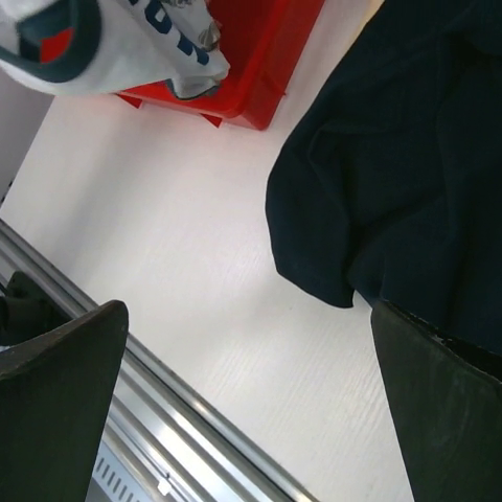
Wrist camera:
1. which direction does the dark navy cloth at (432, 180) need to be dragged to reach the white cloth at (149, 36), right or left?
Left
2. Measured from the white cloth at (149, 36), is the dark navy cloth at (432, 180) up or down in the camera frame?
Down
